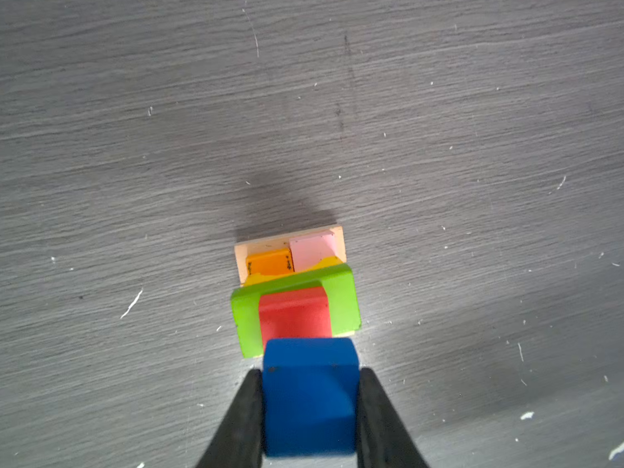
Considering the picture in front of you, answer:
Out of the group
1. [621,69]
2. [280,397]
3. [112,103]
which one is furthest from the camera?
[621,69]

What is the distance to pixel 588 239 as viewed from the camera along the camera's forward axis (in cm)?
24.2

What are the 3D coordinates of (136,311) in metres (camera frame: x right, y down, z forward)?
(-0.124, 0.050, 0.196)

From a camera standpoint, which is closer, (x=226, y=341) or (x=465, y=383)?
(x=226, y=341)

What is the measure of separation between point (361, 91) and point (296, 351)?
176 mm

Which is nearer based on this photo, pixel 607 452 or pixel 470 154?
pixel 470 154

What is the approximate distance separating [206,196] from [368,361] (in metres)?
0.172

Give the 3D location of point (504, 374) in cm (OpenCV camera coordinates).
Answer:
(16.5, 11.3, 24.5)

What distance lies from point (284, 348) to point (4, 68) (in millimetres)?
236

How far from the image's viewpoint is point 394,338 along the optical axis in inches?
8.94

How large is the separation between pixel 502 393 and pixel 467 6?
293mm

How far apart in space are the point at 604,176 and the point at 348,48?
0.237 metres

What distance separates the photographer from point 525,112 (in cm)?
22.1

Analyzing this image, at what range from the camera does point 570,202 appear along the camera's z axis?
0.236m

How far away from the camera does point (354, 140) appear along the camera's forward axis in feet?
0.670

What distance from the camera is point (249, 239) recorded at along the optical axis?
20.1 cm

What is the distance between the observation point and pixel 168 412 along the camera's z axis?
0.208 metres

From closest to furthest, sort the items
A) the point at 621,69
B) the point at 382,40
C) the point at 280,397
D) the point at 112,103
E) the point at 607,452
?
the point at 280,397
the point at 112,103
the point at 382,40
the point at 621,69
the point at 607,452

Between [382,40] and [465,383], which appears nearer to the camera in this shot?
[382,40]

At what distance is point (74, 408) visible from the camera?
198 mm

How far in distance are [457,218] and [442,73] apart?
0.103 meters

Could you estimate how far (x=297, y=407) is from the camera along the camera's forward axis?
0.083m

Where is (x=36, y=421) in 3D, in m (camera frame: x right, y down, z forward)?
(-0.193, 0.122, 0.195)
